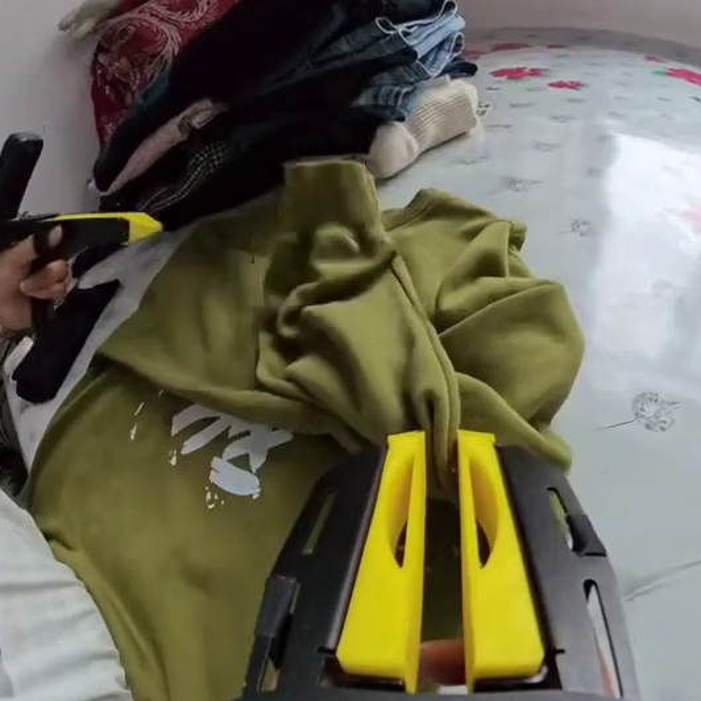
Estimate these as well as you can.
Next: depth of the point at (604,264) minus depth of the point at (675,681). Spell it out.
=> Two hundred sixty-nine millimetres.
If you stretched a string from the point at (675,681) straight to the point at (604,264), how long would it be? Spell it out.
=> Four hundred fifty-two millimetres.
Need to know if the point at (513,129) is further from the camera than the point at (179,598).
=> Yes.
